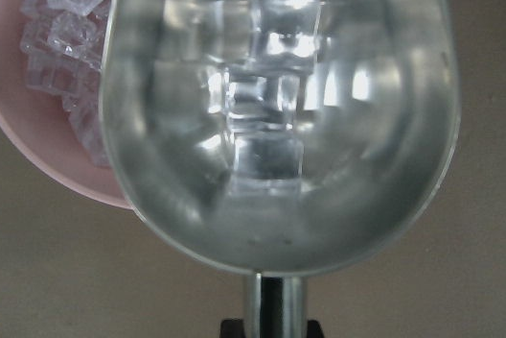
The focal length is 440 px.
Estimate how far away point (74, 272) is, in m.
0.292
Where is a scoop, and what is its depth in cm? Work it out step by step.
Position in the image: (280, 103)
Opposite edges: (101, 107), (458, 107)
Apparent span = 458 - 101 = 357 px
Actual span: about 10.9 cm
Depth = focal length * actual span / apparent span = 440 * 10.9 / 357 = 13.4 cm
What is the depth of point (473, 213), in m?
0.277
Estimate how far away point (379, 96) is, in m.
0.141
